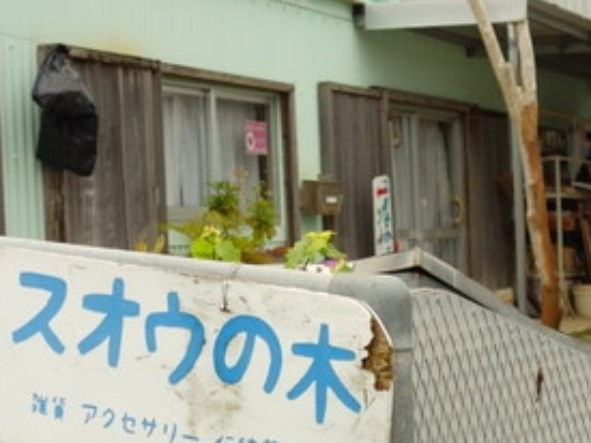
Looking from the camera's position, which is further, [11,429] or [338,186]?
[338,186]

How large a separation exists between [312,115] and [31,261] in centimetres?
901

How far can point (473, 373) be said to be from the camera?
198 cm

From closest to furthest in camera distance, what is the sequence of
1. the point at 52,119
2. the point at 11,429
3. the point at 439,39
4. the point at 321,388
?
the point at 321,388
the point at 11,429
the point at 52,119
the point at 439,39

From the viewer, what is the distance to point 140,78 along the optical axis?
8.76m

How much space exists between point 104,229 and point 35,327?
656 cm

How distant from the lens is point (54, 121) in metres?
7.76

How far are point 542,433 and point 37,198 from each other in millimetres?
6124

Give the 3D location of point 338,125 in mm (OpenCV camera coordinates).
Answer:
(395, -874, 11028)

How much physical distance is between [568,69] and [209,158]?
7.15 m

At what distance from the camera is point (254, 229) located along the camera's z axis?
9267mm

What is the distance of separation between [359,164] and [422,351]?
948 cm

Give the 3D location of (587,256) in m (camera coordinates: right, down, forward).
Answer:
(3.52, 0.43, 14.33)

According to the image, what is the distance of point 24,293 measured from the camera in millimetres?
1839

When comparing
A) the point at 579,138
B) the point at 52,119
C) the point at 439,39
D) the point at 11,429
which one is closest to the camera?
the point at 11,429

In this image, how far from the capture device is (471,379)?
198 centimetres

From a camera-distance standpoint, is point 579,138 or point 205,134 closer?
point 205,134

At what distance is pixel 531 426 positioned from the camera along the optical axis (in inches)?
83.5

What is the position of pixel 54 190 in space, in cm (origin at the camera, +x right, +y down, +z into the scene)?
(-156, -20, 797)

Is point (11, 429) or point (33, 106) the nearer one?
point (11, 429)

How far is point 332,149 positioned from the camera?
1087cm

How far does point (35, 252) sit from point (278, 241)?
8356 millimetres

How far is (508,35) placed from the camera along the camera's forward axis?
11736 millimetres
